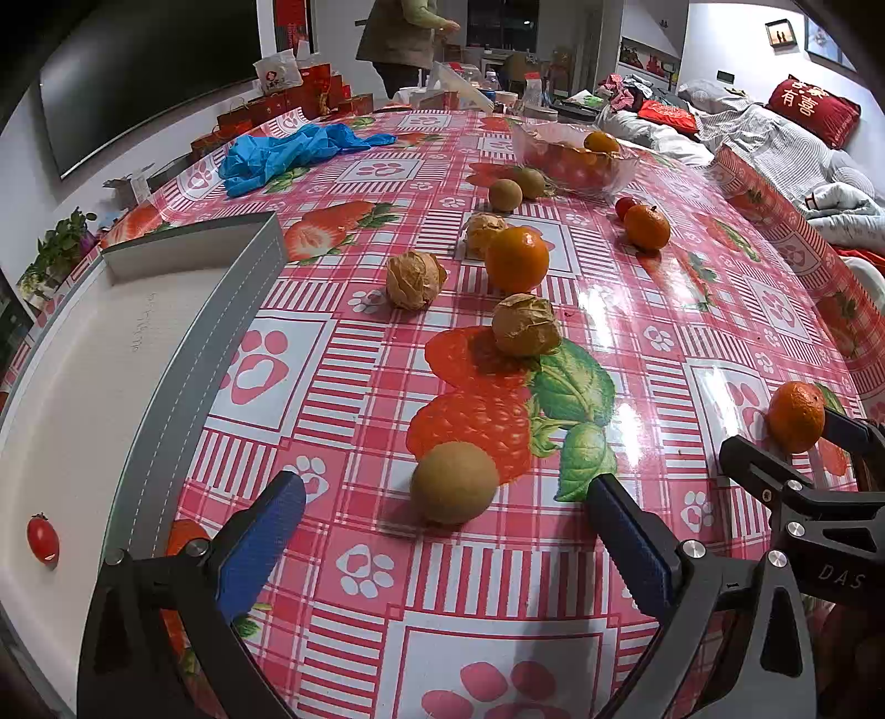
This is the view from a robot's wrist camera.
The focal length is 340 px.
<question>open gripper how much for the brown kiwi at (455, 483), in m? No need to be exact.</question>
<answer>0.03 m</answer>
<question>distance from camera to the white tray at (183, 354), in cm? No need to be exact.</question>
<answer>11 cm</answer>
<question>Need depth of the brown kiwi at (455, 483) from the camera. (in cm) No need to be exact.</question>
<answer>10 cm</answer>
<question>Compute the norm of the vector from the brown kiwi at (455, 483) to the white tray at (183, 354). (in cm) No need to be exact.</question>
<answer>12 cm</answer>
